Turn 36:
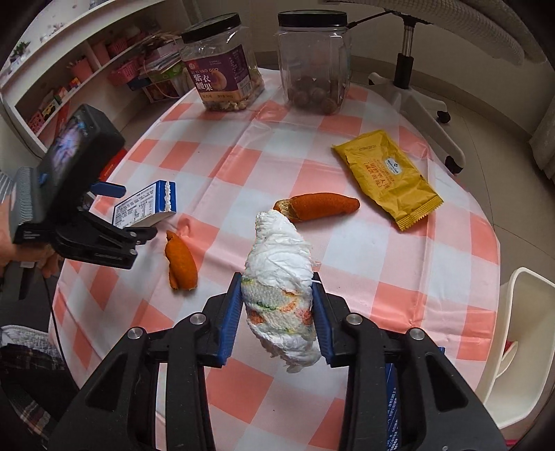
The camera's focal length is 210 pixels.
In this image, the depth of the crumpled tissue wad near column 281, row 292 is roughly 3.9 in.
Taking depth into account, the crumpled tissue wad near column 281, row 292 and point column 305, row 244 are 1.2 in apart.
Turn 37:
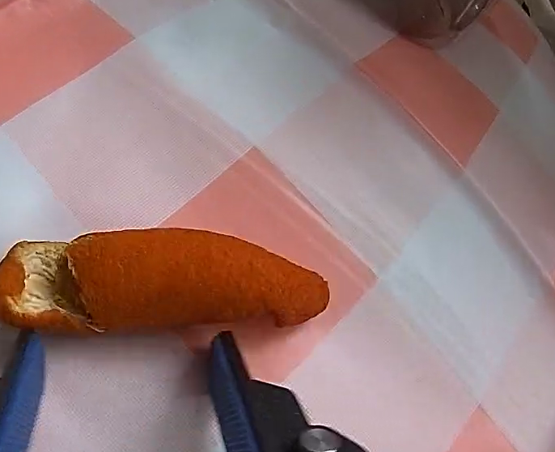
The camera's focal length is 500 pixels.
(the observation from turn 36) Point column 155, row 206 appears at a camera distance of 8.8 in.
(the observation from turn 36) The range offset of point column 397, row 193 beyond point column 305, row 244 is 3.2 in.
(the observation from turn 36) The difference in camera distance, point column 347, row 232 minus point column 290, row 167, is -1.8 in.
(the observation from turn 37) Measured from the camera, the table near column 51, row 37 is 5.8 in away.
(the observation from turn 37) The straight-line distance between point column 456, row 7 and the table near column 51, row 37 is 6.6 in.
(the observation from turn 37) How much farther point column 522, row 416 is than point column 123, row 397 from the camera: 1.3 in.
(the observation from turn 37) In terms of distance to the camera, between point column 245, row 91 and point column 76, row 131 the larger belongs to point column 245, row 91.
